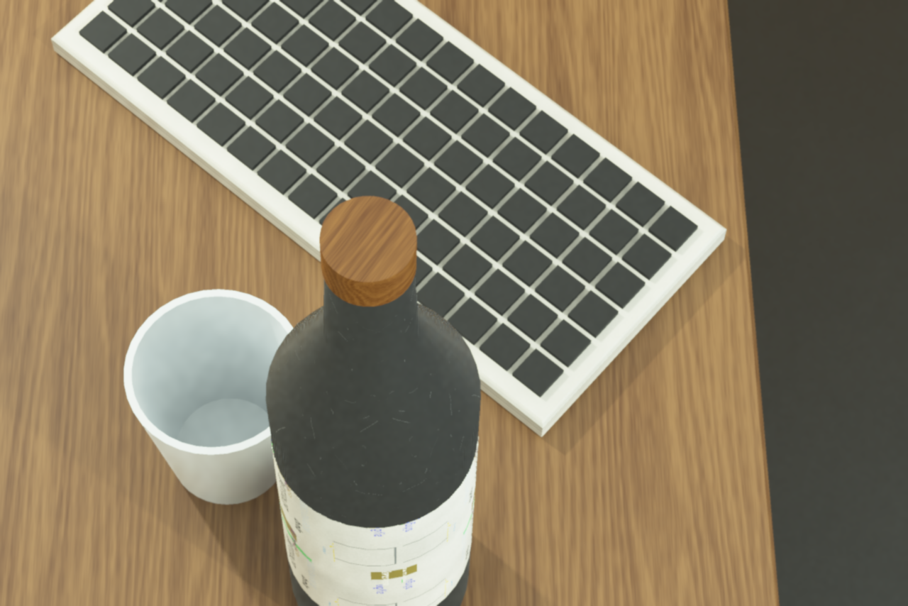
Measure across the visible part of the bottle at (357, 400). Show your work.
Actual size ≈ 7.5 cm
Opposite edges: (266, 400), (480, 400)
Size in the image = 480 - 266 = 214 px
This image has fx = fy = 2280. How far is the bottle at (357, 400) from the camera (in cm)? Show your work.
Distance from the camera = focal length · actual size / size in the image = 2280 · 7.5 / 214 = 79.9 cm
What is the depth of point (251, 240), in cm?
104.1
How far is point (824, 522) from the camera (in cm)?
189.6
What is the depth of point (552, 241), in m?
1.024
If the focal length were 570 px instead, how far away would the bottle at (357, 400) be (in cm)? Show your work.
Distance from the camera = focal length · actual size / size in the image = 570 · 7.5 / 214 = 20.0 cm
